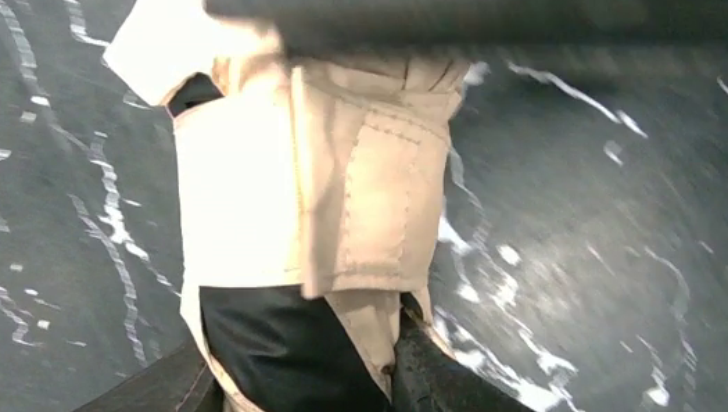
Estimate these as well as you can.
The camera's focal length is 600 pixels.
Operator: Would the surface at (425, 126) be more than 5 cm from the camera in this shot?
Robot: Yes
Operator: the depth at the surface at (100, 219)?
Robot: 15.3 cm
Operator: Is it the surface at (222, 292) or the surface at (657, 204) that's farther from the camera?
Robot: The surface at (657, 204)
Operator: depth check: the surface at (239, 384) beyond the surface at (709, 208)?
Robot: No
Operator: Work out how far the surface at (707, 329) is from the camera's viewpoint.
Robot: 15.2 cm
